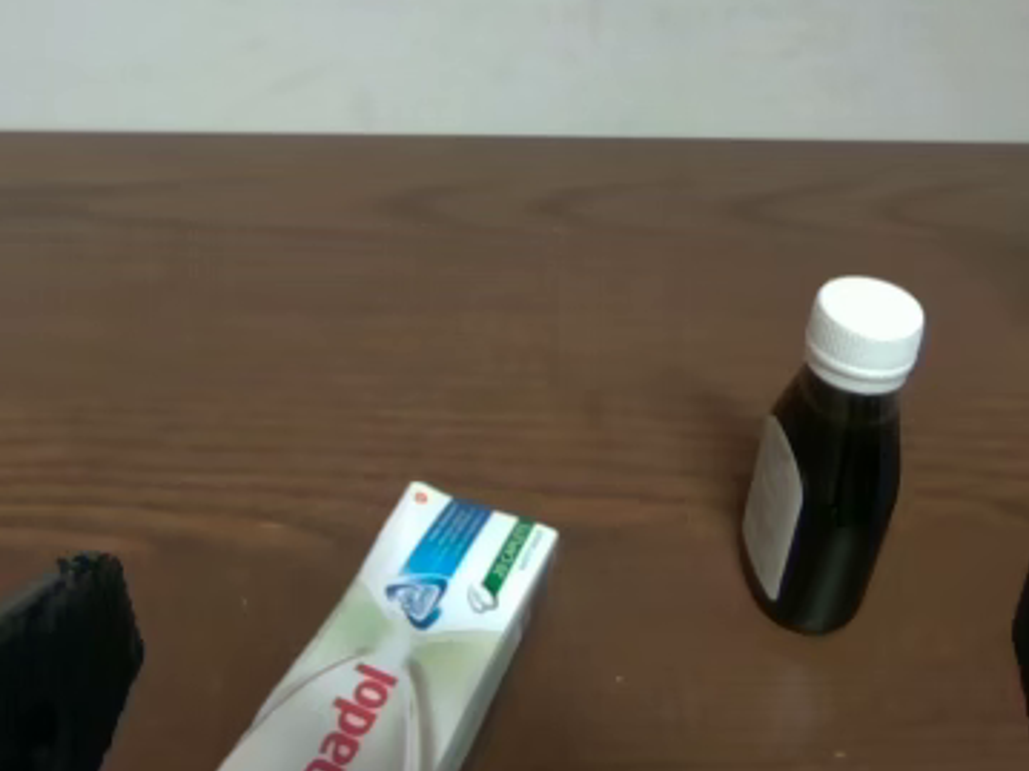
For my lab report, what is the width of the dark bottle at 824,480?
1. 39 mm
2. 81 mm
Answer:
1
